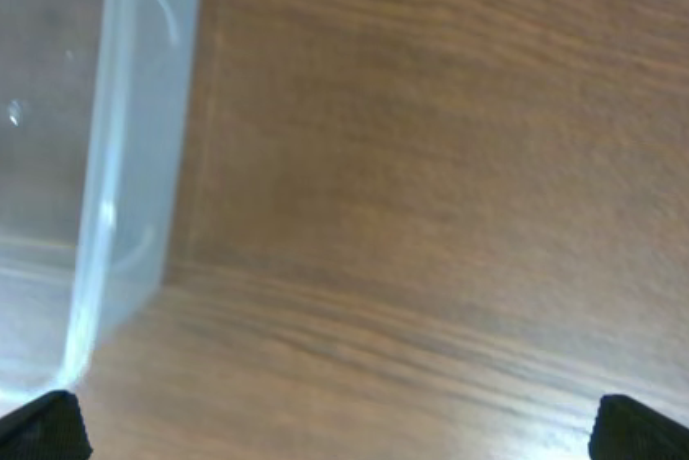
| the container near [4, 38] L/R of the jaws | Left. |
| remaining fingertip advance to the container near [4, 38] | 20.9 cm. |
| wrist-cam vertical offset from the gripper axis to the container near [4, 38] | 4.6 cm up. |
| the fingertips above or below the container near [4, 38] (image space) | Below. |
